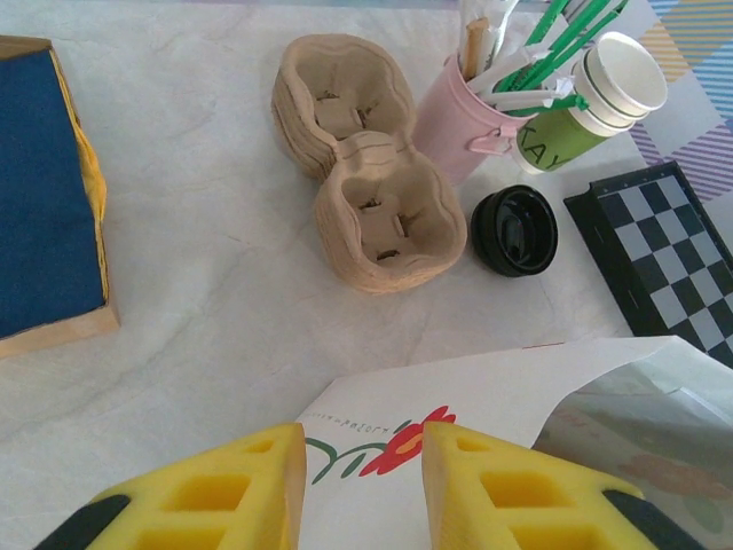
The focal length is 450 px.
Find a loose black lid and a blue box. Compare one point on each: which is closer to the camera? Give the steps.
Loose black lid: pixel (514, 229), depth ≈ 45.9 cm
Blue box: pixel (46, 195), depth ≈ 30.1 cm
Depths: 30.1 < 45.9
Answer: blue box
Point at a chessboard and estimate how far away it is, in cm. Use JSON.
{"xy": [665, 264], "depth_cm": 50.9}
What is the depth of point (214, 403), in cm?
32.9
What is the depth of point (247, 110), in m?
0.425
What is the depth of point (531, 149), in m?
0.509
